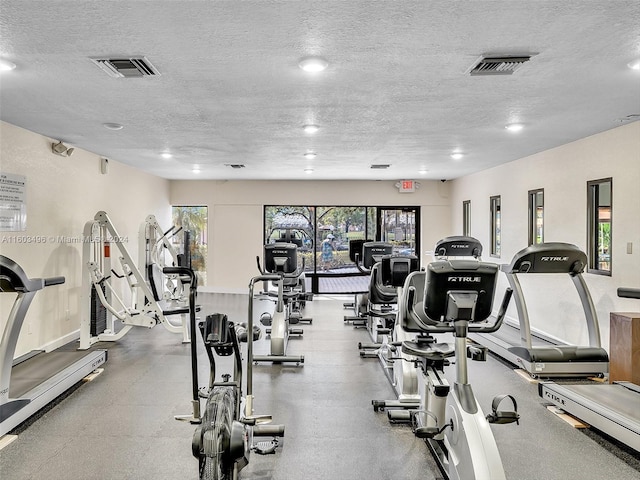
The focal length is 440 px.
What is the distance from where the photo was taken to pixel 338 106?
3.71m

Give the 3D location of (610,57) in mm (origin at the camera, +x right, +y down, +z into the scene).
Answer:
(1766, -1109, 2646)

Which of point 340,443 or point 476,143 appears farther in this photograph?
point 476,143

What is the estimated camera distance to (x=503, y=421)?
2455 mm

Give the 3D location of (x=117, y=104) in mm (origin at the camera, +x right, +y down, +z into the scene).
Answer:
(-1703, -1140, 3662)

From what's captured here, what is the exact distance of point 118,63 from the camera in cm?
274

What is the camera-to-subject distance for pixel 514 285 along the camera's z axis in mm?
4621

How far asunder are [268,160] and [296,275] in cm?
193

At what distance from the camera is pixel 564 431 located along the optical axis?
328 centimetres

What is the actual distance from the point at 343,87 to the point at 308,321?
4436 millimetres

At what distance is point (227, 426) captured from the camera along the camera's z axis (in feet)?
7.09

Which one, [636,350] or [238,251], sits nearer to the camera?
[636,350]

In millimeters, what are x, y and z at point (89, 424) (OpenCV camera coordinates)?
(-1774, 1420, 3352)

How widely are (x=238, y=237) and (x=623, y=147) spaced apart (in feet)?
24.0

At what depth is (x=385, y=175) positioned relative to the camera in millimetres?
8617

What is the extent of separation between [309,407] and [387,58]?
2.77 meters

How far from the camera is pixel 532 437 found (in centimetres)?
319

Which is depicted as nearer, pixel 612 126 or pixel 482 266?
pixel 482 266

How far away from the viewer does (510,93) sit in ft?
11.0

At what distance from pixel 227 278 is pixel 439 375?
7.45 metres

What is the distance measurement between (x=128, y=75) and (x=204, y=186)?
695cm

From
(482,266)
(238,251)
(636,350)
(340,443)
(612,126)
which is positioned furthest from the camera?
(238,251)

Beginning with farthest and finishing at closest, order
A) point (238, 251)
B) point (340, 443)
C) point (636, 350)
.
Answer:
point (238, 251), point (636, 350), point (340, 443)
